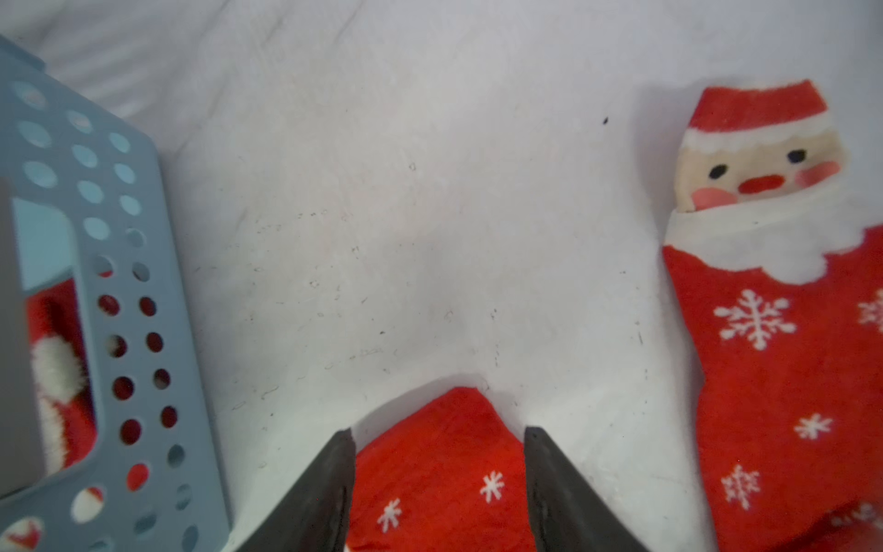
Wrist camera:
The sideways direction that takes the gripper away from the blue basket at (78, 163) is right.
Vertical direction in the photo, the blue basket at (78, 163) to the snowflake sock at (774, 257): down.
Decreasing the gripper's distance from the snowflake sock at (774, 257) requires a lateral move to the right.
